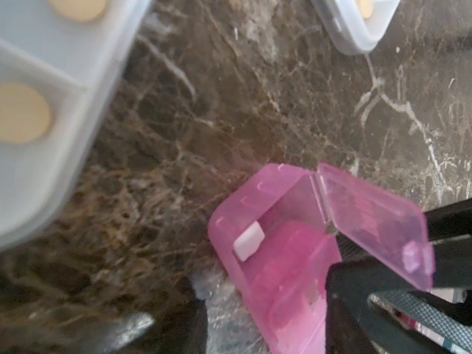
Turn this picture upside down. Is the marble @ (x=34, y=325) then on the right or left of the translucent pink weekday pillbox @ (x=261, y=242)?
right

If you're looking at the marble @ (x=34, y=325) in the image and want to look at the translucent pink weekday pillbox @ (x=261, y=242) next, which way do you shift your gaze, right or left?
right

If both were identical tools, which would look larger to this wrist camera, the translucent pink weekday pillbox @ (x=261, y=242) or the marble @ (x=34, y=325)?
the marble

